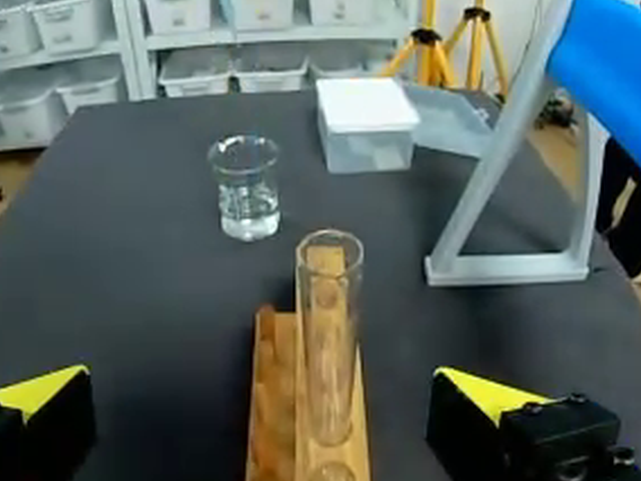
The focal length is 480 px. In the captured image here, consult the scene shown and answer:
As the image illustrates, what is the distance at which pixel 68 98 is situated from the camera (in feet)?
6.040

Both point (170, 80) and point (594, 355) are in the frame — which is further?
point (170, 80)

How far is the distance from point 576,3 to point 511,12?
7.694 feet

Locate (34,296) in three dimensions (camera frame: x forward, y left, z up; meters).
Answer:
(0.392, 0.267, -0.058)

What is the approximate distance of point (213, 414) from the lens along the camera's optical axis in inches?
12.55

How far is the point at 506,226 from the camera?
478mm

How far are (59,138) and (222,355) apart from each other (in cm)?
47.6

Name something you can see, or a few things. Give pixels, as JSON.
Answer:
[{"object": "test tube", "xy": [323, 333]}]

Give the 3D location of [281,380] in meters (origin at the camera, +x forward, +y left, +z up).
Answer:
(0.324, 0.026, -0.098)

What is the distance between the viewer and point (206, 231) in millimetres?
469

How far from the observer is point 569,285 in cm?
41.2

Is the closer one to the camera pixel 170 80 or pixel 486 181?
pixel 486 181

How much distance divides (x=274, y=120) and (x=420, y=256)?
318 mm

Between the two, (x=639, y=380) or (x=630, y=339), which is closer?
(x=639, y=380)

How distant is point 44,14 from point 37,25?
145 millimetres

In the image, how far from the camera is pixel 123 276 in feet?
1.373

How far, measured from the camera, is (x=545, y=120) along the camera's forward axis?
7.664 feet

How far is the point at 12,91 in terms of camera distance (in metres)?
1.831
